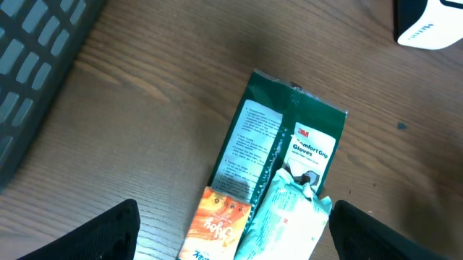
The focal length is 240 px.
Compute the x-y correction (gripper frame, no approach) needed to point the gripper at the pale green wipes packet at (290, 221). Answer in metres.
0.061 metres to the right / 0.123 metres down
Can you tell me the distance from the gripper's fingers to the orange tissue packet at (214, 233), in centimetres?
15.3 centimetres
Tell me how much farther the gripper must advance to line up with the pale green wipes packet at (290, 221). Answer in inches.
4.3 inches
